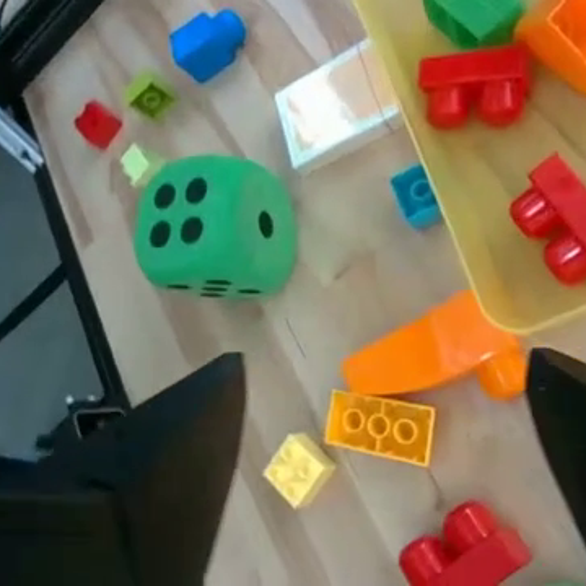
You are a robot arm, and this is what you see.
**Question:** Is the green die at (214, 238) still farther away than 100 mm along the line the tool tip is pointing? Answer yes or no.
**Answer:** Yes

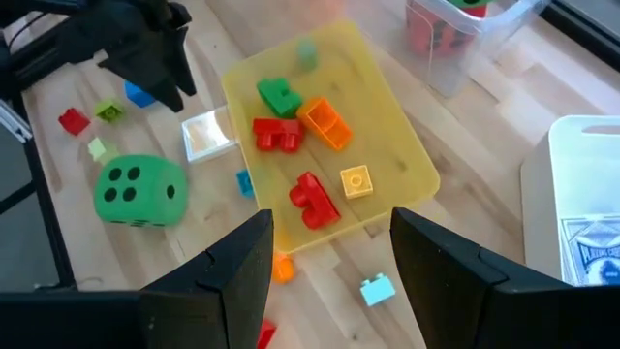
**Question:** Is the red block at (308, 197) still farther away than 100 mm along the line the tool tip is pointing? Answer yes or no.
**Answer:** Yes

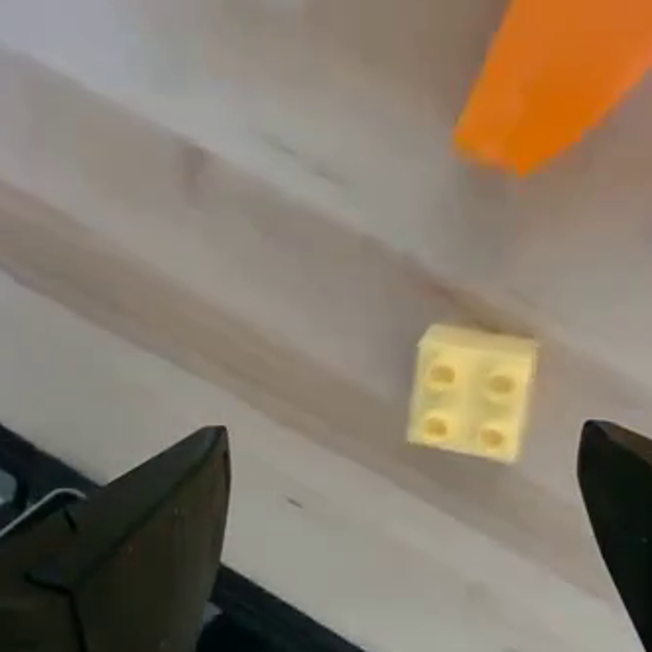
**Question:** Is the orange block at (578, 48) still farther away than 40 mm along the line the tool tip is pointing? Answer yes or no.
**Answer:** Yes

